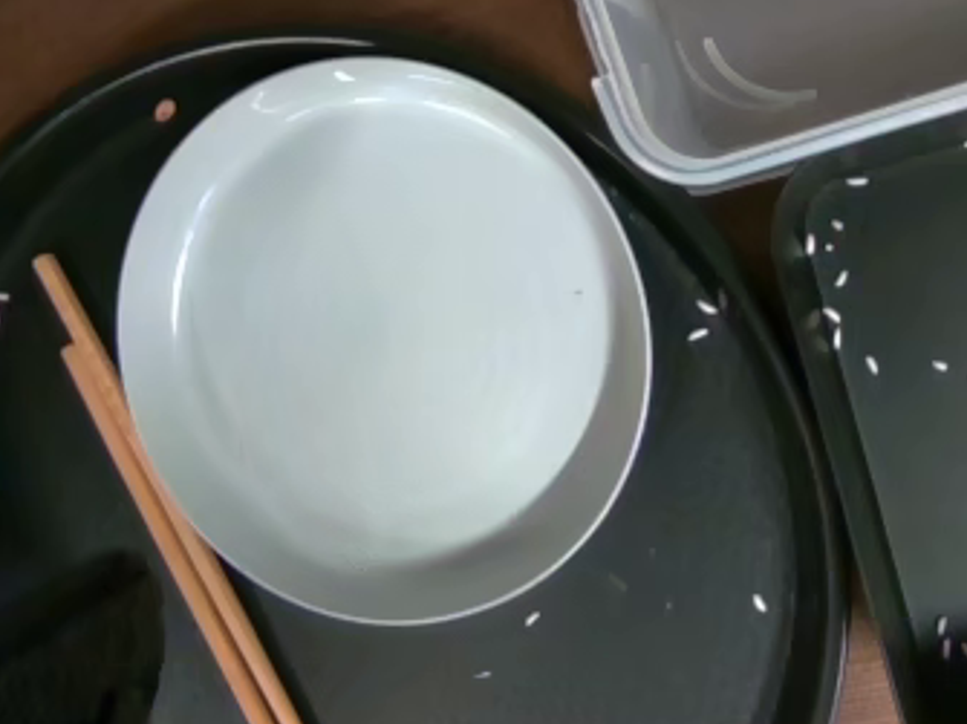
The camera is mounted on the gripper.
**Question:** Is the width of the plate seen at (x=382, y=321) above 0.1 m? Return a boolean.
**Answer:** true

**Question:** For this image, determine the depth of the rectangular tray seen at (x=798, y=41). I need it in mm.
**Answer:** ~289 mm

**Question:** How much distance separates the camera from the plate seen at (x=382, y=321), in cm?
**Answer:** ~32.2 cm

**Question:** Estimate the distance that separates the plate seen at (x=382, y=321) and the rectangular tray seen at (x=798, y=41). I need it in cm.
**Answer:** ~16.6 cm

